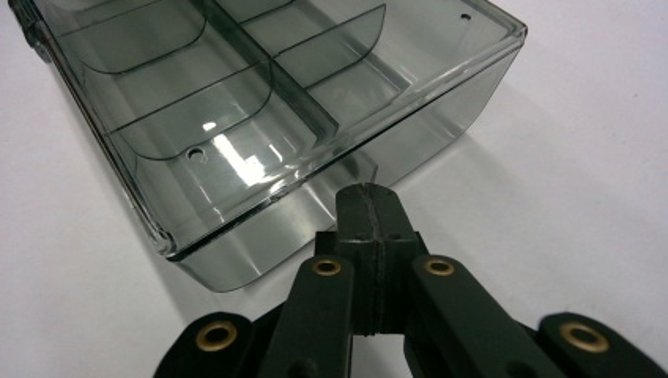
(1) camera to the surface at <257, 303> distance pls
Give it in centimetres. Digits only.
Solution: 9.3
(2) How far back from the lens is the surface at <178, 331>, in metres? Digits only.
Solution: 0.105
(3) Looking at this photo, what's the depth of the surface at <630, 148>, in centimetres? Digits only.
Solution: 14.6
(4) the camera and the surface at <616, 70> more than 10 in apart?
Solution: no
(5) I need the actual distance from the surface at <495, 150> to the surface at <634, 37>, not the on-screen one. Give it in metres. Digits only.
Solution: 0.123
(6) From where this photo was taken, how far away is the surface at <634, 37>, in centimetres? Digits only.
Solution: 18.5
